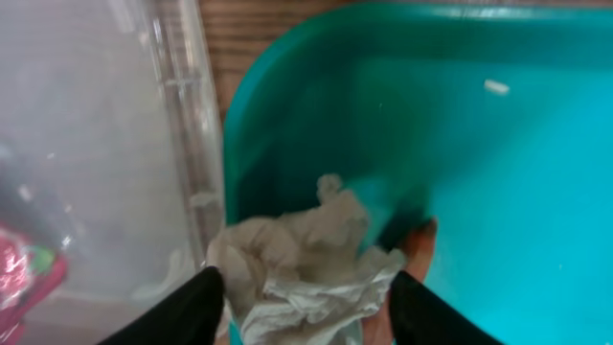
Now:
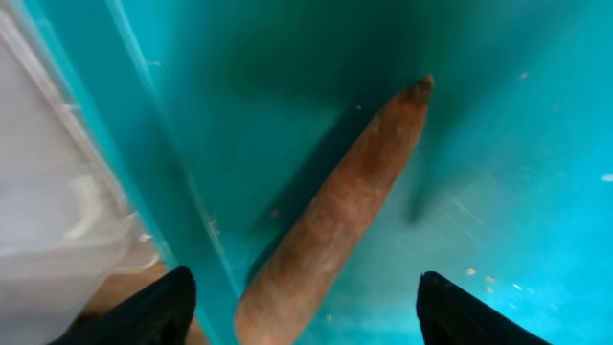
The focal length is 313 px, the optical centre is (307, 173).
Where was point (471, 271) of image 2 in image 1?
out of view
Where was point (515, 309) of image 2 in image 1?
out of view
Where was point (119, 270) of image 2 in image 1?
hidden
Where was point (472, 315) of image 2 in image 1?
on the gripper
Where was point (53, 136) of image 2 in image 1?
[175, 212]
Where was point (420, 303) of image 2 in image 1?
on the gripper
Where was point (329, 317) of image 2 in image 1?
out of view
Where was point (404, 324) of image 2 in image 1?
out of view
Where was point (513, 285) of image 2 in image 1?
out of view
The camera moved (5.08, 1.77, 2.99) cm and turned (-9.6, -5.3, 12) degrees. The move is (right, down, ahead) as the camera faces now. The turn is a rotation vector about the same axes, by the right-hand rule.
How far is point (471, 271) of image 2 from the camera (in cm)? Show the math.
In image 1: out of view, so can't triangulate
Depth by eye ~ 11.2 cm
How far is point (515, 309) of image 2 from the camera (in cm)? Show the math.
In image 1: out of view, so can't triangulate
Depth by eye ~ 11.8 cm
